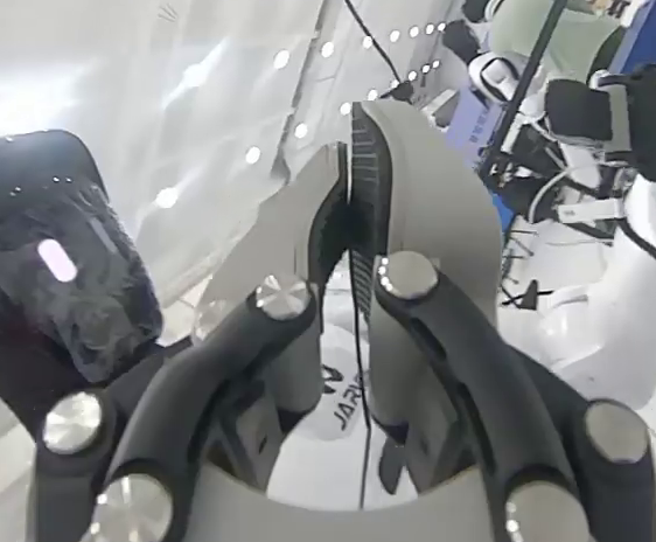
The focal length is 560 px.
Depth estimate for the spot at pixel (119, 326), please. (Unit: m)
About 0.493 m
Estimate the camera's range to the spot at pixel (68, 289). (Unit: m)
About 0.464 m
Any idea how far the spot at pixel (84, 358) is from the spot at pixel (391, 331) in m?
About 0.433 m
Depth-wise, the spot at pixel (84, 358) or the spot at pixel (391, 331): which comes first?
The spot at pixel (391, 331)
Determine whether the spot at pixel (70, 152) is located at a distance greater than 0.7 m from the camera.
No
